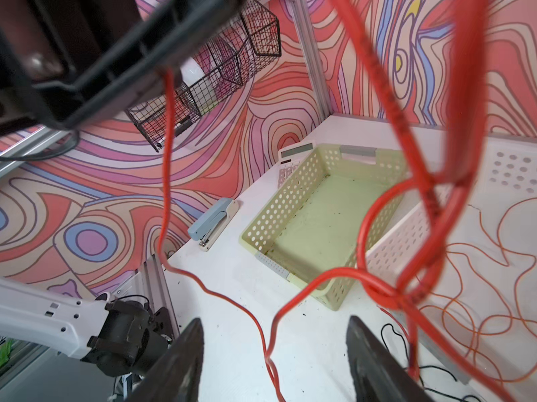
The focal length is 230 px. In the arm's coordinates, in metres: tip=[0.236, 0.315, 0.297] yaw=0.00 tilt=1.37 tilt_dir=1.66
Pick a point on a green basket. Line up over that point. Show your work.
Green basket: at (300, 235)
Going straight down, the gripper lands: below the picture
Error right in the picture ≈ -0.042 m
Error up in the picture ≈ 0.290 m
Picture right, in the arm's axes = (cos(yaw), sin(yaw)) = (cos(0.00), sin(0.00)) = (1.000, 0.000)
Picture up, in the arm's axes = (-sin(yaw), cos(yaw)) = (0.000, 1.000)
Move = error right × picture right + error up × picture up = -0.042 × (1.000, 0.000) + 0.290 × (0.000, 1.000) = (-0.042, 0.290) m
Target = tip + move = (0.236, 0.315) + (-0.042, 0.290) = (0.194, 0.605) m
Distance to move = √((-0.042)² + 0.290²) = 0.293 m
Lined up to begin with (within 0.02 m)? 0.293 ≥ 0.02, so no
